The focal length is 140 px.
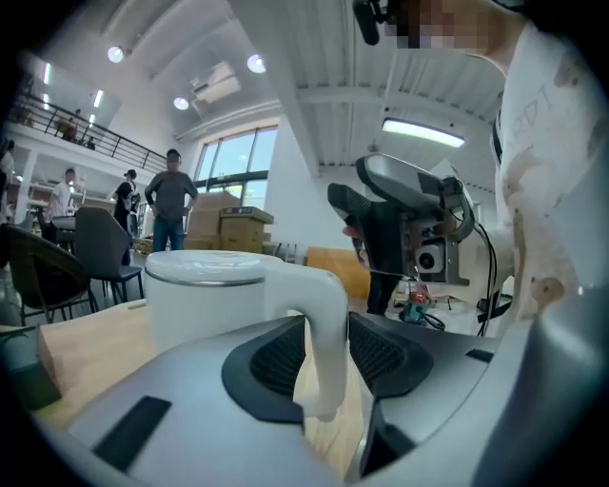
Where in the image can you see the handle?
(324, 333)

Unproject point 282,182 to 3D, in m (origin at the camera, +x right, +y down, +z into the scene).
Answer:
(-0.662, -1.552, 3.448)

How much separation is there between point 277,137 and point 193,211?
3.02 metres

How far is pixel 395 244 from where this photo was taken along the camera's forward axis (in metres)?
0.16

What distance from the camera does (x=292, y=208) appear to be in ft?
11.15

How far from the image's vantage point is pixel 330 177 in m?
3.24

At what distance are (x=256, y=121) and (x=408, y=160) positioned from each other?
13.892ft

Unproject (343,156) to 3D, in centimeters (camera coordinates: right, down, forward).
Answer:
(72.8, -182.6, 270.9)

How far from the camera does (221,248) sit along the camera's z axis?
86.24 inches

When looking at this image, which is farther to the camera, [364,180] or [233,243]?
[233,243]

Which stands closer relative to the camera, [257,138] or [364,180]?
[364,180]

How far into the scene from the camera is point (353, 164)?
296.4 centimetres

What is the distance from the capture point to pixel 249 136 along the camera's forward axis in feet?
12.48

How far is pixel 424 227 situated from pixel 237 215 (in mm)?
2329

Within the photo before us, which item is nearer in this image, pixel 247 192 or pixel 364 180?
pixel 364 180

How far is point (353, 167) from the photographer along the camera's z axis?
3.12 metres

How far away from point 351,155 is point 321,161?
696 millimetres

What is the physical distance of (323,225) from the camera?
129.70 inches
